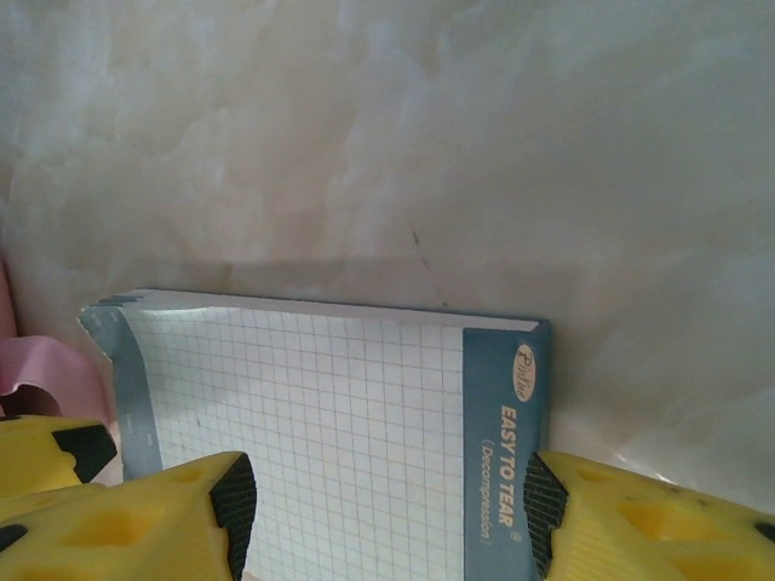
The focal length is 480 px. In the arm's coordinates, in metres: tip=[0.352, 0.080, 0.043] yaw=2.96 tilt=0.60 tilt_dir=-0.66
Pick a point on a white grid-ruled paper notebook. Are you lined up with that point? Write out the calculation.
White grid-ruled paper notebook: pixel (315, 424)
Going straight down, the gripper lands at: (454, 416)
Offset right in the image ≈ -0.046 m
Offset up in the image ≈ -0.014 m
Image right, in the arm's axes = (cos(yaw), sin(yaw)) = (cos(2.96), sin(2.96)) = (-0.984, 0.181)
Image up, in the arm's axes = (-sin(yaw), cos(yaw)) = (-0.181, -0.984)
Move = offset right × image right + offset up × image up = -0.046 × (-0.984, 0.181) + (-0.014) × (-0.181, -0.984) = (0.048, 0.005) m
New position = tip + move = (0.352, 0.080) + (0.048, 0.005) = (0.400, 0.085) m
Distance to move = √(0.048² + 0.005²) = 0.048 m
Lined up (within 0.02 m)? 0.048 ≥ 0.02, so no
